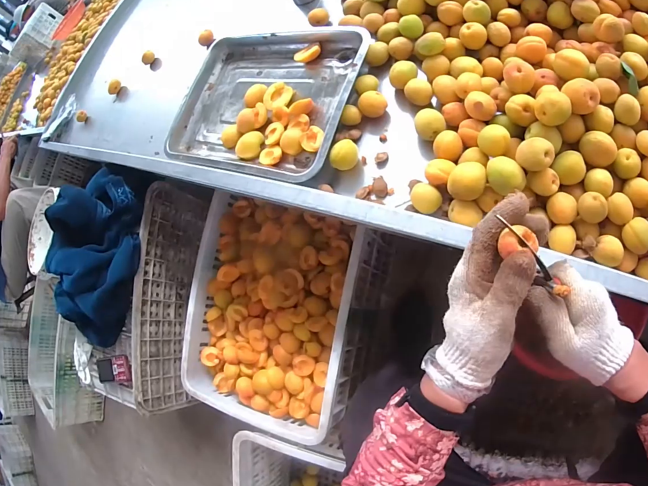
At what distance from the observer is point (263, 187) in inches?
18.29

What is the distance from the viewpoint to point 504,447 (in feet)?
1.920

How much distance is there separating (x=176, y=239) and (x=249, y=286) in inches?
9.20

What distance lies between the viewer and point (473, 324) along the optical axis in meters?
0.244

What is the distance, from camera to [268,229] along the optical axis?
0.714 meters

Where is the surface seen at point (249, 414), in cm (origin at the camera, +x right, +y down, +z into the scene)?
(-15.9, 32.3, 61.6)

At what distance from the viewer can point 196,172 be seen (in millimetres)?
522

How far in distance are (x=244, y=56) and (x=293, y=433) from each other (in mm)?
690

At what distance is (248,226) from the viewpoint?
775 mm

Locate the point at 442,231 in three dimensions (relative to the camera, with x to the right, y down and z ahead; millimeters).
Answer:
(126, -13, 363)

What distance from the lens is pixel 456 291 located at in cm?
26.5

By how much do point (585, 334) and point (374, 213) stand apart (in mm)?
258

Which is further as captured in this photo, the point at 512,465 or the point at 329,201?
the point at 512,465

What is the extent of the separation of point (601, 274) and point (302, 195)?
14.31 inches

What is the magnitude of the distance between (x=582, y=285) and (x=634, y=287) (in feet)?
0.430

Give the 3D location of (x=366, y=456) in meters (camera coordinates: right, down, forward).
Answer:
(0.031, 0.208, 0.299)

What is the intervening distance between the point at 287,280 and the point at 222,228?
8.11 inches

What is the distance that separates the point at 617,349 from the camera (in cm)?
21.0

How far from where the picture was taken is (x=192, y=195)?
2.746 feet
